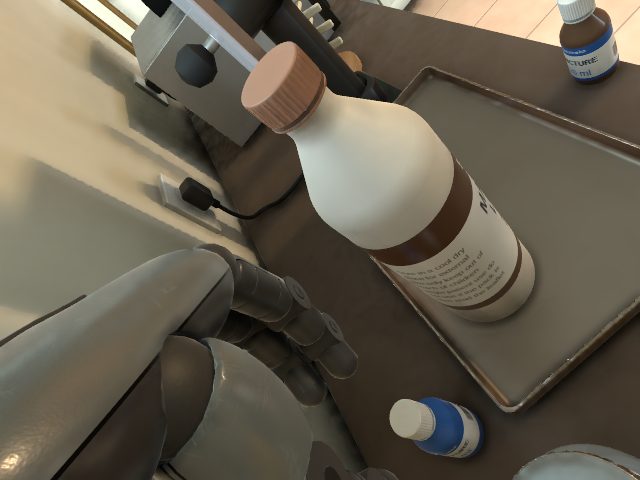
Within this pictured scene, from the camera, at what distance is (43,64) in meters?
0.588

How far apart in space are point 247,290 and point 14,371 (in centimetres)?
8.5

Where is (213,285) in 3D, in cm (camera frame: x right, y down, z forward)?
(-2.9, 1.2, 11.0)

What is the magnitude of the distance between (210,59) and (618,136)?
376 mm

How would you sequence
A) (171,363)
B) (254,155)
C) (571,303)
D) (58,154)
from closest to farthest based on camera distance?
(171,363), (571,303), (58,154), (254,155)

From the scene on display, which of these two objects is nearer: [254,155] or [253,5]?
[253,5]

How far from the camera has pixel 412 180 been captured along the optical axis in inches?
7.56

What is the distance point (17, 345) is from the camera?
69mm

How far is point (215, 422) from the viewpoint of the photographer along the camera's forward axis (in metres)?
0.079

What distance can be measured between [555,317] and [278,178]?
0.427m

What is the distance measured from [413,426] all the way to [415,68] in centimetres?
43.2

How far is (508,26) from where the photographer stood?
67.00 inches

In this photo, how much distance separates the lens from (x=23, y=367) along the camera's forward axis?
0.202 feet

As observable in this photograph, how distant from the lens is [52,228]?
0.311 m

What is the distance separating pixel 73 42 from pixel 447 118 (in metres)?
0.782

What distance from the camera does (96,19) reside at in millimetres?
1120

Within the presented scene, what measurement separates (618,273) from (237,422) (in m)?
0.296

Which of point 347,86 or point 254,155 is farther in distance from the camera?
point 254,155

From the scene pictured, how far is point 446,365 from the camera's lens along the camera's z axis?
1.087ft

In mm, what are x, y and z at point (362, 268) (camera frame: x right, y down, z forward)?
(45, 30, 433)

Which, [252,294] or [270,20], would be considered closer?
[252,294]

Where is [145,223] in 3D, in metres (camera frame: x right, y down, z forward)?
(-0.182, -0.017, 0.424)

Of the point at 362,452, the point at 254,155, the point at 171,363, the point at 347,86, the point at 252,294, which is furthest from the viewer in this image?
the point at 254,155
